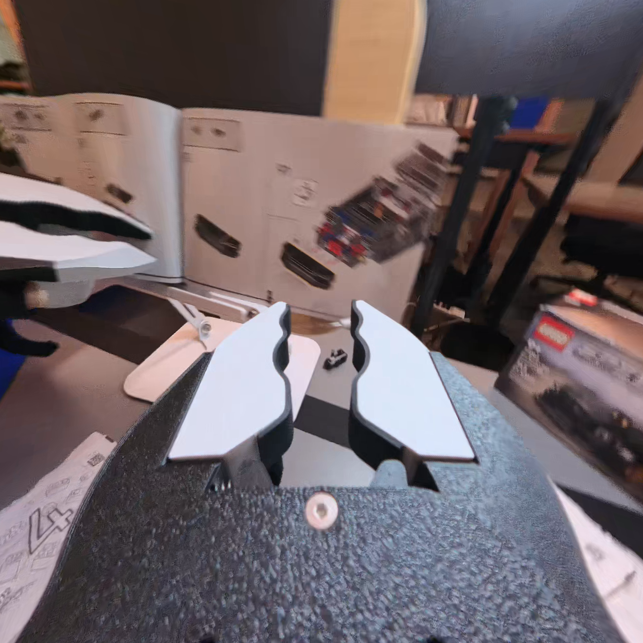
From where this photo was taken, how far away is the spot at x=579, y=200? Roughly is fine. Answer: 112 centimetres.
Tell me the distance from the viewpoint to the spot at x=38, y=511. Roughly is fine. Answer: 23 centimetres.
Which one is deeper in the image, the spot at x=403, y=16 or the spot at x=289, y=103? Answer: The spot at x=289, y=103.
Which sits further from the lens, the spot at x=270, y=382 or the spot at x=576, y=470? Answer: The spot at x=576, y=470.
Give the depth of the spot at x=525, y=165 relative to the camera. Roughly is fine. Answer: 147 centimetres.
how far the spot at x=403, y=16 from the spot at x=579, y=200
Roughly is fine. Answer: 145 centimetres.
